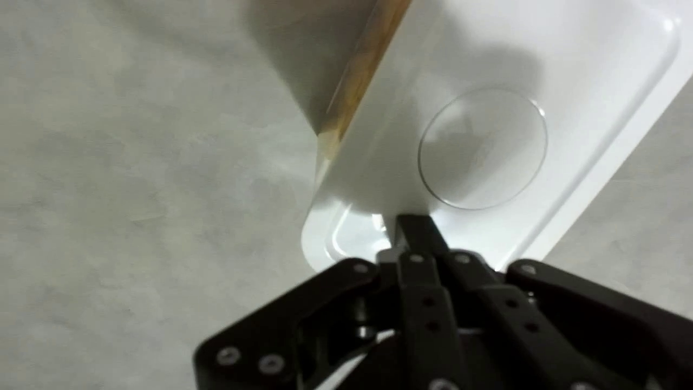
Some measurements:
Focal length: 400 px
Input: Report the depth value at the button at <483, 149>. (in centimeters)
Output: 15.9 cm
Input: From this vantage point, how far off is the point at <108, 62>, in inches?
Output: 11.3 in
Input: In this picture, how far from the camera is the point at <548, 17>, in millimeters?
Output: 137 mm
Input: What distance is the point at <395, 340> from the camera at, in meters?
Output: 0.094 m
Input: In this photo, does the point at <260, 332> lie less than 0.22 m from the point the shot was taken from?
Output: yes
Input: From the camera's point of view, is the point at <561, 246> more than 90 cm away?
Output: no
